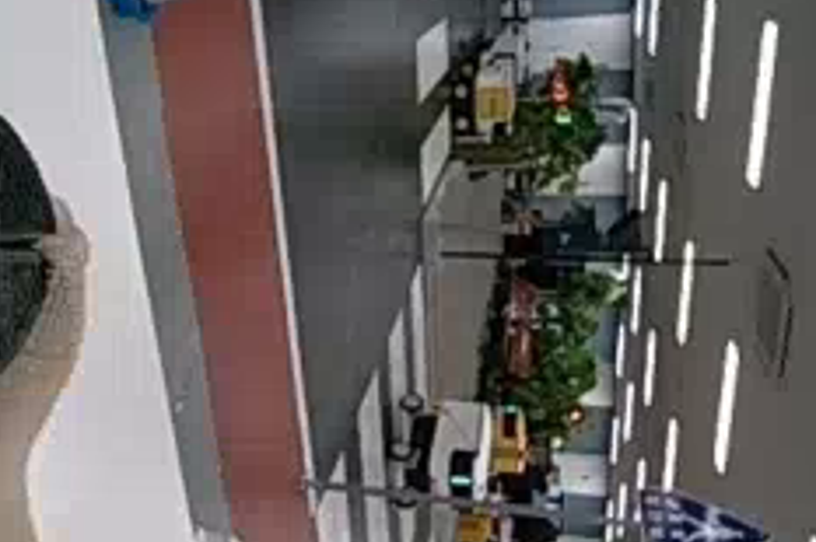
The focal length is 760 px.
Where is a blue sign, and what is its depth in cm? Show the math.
Position in the image: (698, 536)
Endpoints: (646, 531), (761, 531)
Span in the image = 761 − 646 = 115 px
Actual span ≈ 44.8 cm
Distance = focal length × actual span ÷ span in the image = 760 × 44.8 ÷ 115 = 296.1 cm
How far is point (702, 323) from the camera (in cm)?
746.6
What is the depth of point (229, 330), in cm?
314.9
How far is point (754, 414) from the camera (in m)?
5.772
